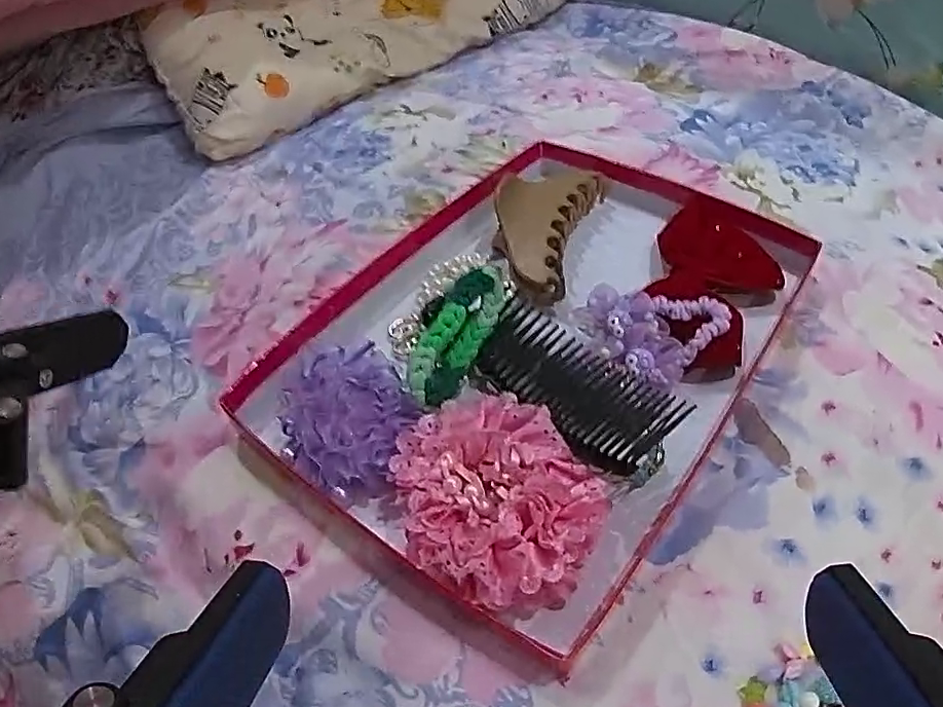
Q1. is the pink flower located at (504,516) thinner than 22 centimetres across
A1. yes

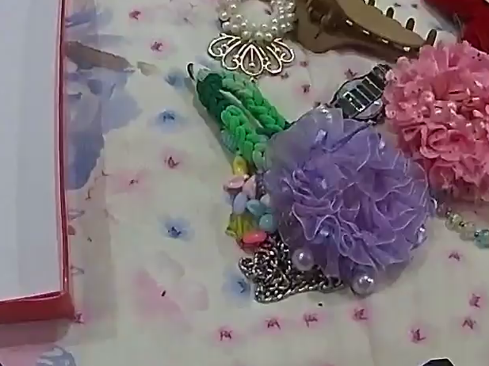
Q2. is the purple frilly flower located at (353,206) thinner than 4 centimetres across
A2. no

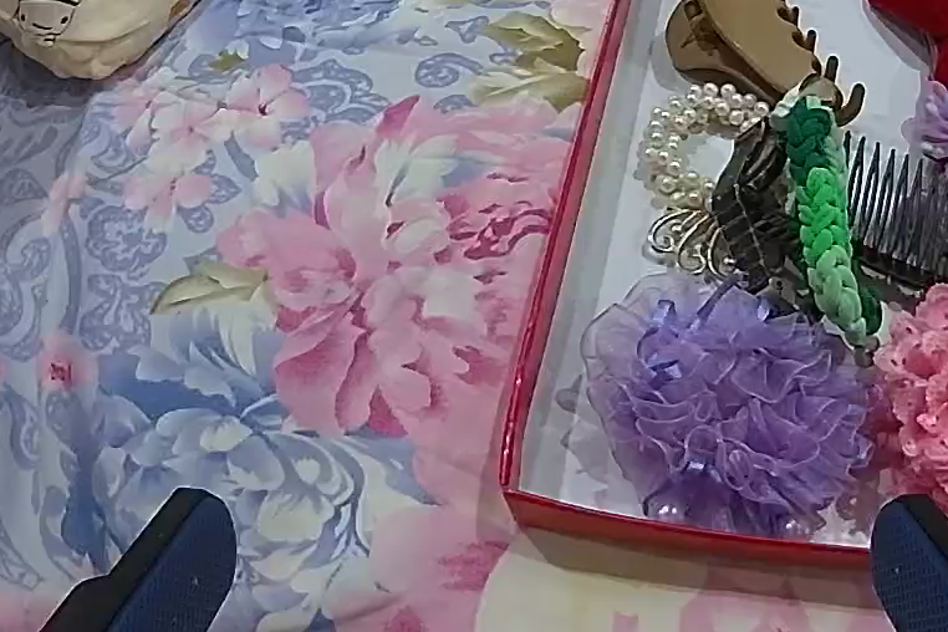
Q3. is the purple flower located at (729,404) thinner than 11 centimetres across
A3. yes

